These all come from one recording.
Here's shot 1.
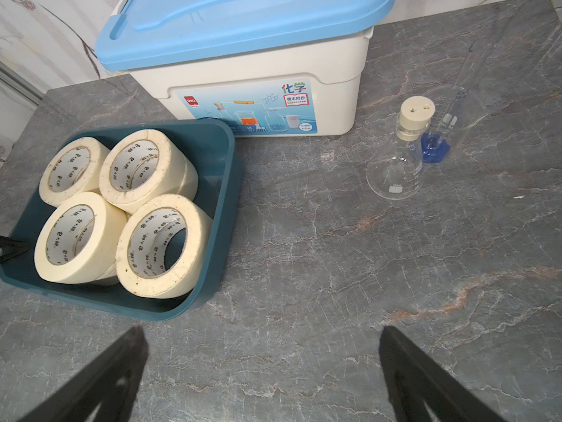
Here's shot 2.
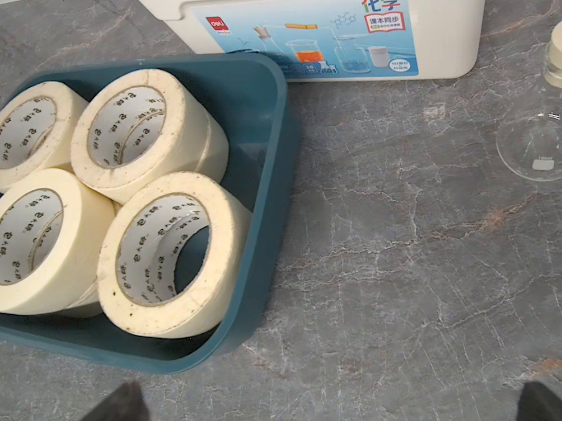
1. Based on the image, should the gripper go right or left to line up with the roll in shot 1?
Left.
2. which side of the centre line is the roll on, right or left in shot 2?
Left.
